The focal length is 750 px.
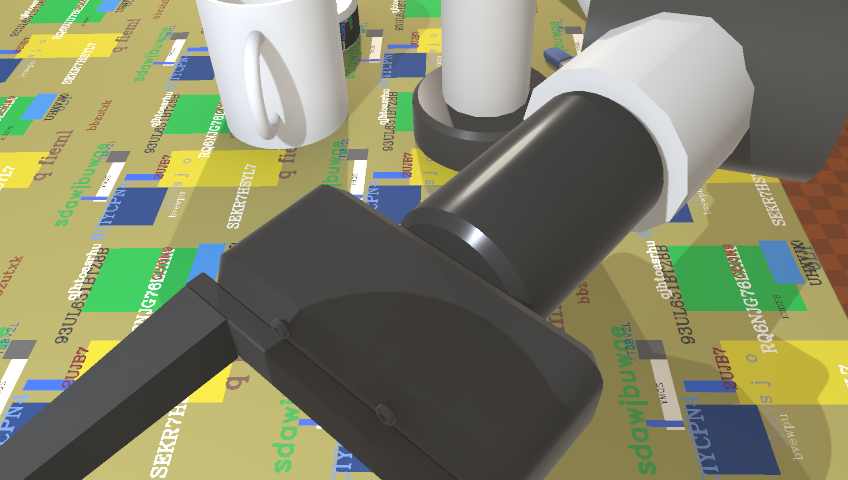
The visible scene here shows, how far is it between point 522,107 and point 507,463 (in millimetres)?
375

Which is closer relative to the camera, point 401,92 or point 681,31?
point 681,31

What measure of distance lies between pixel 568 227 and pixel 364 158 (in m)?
0.342

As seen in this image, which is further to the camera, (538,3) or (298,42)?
(538,3)

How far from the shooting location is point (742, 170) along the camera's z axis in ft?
0.876

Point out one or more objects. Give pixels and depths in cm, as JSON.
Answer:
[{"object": "plug", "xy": [557, 57], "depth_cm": 59.2}]

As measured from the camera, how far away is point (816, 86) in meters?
0.229

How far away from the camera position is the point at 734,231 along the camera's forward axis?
0.458 m

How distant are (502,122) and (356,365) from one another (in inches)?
13.52

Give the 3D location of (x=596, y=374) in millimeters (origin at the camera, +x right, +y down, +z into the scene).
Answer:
(38, 30, 166)

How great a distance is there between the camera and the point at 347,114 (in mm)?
558

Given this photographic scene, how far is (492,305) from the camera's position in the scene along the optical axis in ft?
0.575

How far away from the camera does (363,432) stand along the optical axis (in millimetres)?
161

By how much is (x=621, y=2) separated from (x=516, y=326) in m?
0.125

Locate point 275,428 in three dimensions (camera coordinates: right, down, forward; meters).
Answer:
(-0.073, 0.092, 0.368)

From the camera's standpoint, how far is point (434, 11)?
670 millimetres

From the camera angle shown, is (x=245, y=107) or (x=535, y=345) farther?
(x=245, y=107)

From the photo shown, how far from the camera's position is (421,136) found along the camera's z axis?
20.04 inches
